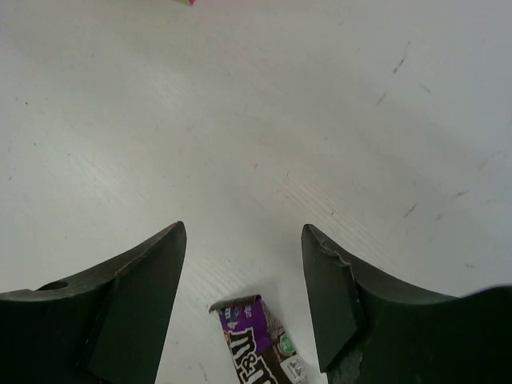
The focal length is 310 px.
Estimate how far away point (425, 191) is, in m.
0.267
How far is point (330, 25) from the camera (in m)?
0.298
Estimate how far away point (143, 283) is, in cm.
9.5
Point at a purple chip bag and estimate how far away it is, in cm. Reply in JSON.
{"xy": [264, 354], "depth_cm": 25.3}
